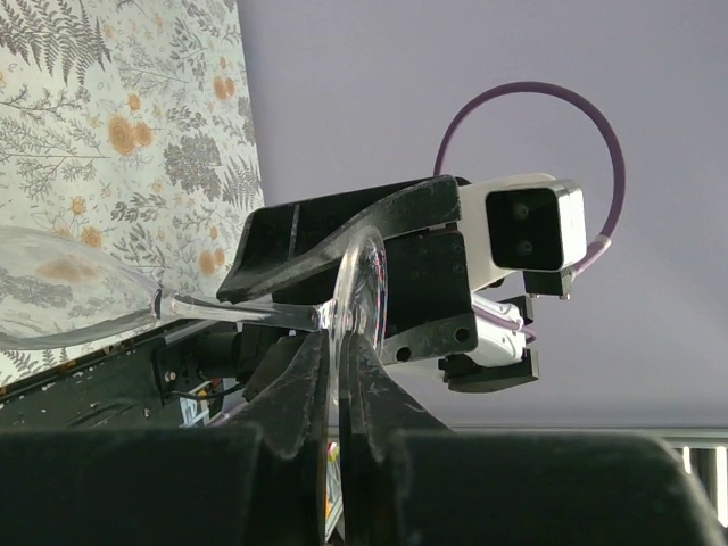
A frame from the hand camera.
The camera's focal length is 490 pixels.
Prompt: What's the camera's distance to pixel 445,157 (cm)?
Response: The camera is separated from pixel 445,157 by 86.3cm.

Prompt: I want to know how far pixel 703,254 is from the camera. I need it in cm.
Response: The camera sees pixel 703,254 at a depth of 78.9cm.

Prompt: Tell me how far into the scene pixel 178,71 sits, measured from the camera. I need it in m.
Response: The z-distance from the camera to pixel 178,71 is 0.689m.

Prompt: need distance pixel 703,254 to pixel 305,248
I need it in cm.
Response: As the crow flies, pixel 703,254 to pixel 305,248 is 80.4cm.

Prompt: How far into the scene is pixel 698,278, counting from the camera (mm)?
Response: From the lens, pixel 698,278 is about 796mm away.

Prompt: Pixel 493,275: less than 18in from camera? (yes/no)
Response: Yes.

